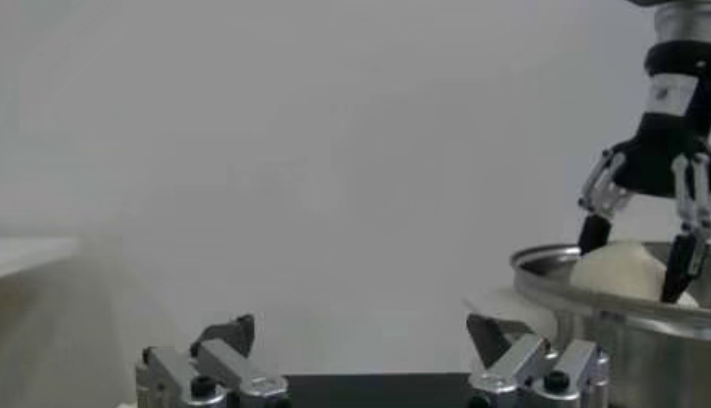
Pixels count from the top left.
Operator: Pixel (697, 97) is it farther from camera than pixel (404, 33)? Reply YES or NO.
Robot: NO
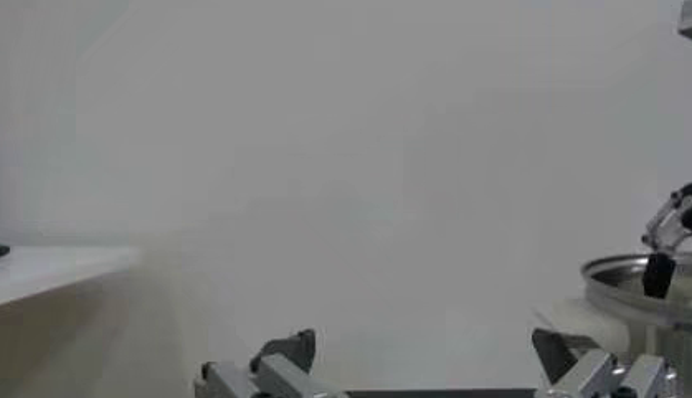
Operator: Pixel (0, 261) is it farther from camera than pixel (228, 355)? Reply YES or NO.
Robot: NO
